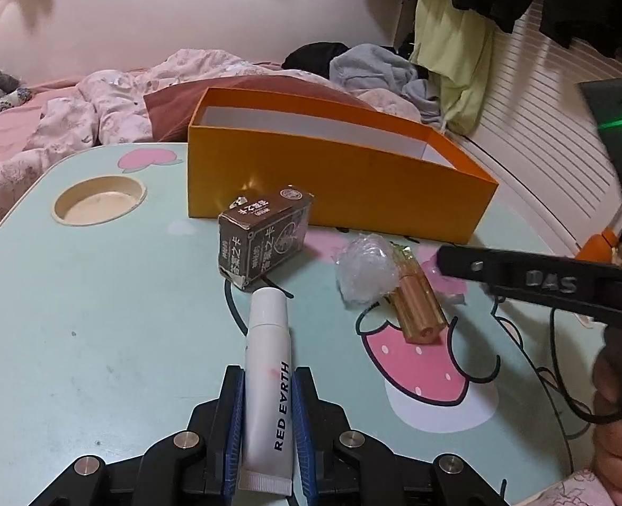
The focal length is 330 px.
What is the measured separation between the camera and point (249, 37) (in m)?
1.099

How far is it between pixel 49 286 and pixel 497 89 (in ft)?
3.633

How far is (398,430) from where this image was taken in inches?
5.02

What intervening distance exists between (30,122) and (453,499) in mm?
1195

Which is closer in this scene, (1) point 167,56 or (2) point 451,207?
(2) point 451,207

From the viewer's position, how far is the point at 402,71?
1.041 meters

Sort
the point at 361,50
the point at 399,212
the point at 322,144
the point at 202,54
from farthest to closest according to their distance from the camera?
1. the point at 361,50
2. the point at 202,54
3. the point at 399,212
4. the point at 322,144

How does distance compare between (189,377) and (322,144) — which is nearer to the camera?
(189,377)

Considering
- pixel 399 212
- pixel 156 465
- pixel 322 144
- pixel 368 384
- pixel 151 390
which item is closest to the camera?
pixel 156 465

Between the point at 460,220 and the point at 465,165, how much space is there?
0.213 ft

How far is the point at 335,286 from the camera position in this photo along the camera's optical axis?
7.56 inches

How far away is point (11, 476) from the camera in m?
0.062

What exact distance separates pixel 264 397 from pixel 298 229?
109mm

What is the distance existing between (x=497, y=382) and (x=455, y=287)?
0.233 ft

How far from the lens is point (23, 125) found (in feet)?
2.182

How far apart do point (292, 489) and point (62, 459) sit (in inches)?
3.58

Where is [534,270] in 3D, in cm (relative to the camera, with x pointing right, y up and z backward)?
(8.9, -0.4, -10.7)

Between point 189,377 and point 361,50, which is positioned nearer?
point 189,377

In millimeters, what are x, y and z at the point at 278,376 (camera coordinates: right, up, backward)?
(-10, -42, -106)

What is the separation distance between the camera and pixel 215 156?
0.620ft

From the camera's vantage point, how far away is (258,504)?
0.297 feet

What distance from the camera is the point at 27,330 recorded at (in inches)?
4.53

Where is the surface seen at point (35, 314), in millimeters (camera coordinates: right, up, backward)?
(-142, -28, -123)
